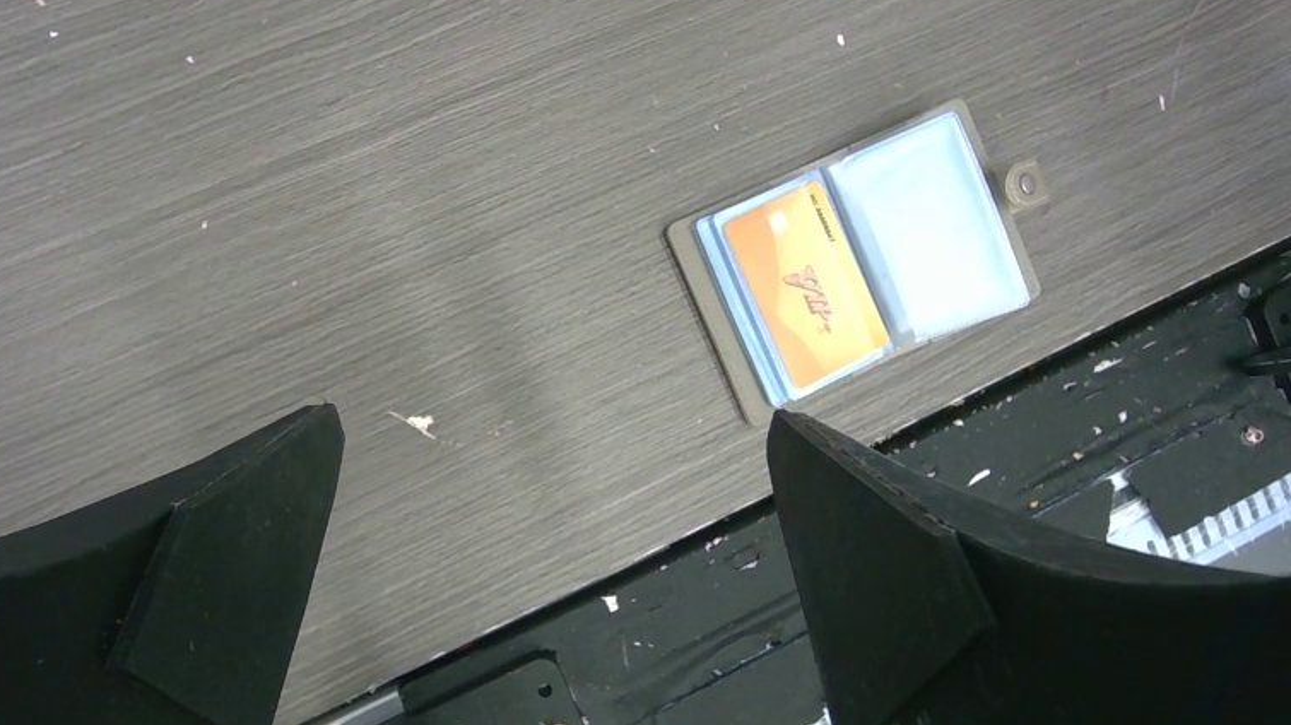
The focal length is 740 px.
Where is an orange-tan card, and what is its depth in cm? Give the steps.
Position in the image: (790, 247)
Opposite edges: (770, 202), (843, 368)
Apparent span = sqrt((843 - 770)^2 + (368 - 202)^2) = 181 px
True span: about 8.5 cm
Distance = focal length * true span / apparent span = 740 * 8.5 / 181 = 34.8 cm
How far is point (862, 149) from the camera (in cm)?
34.3
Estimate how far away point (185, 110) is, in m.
0.320
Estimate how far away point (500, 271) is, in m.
0.337
